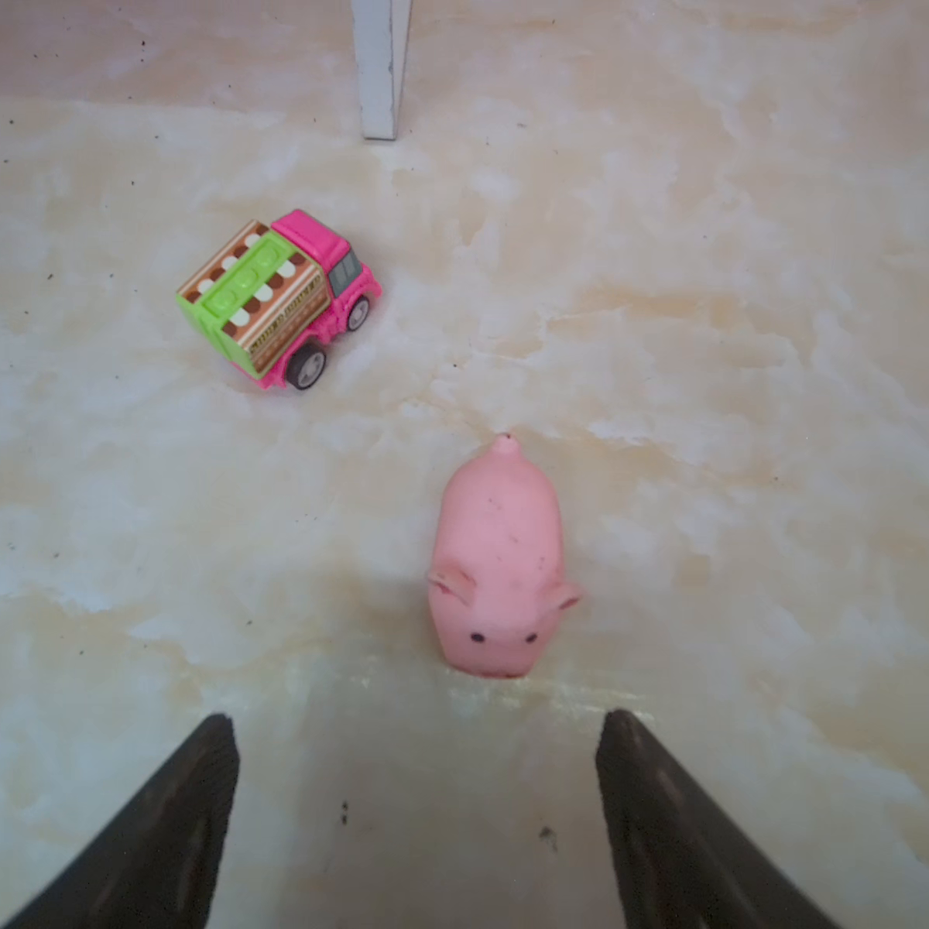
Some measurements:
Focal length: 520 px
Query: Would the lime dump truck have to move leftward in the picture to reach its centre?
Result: no
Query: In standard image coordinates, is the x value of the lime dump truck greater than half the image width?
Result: no
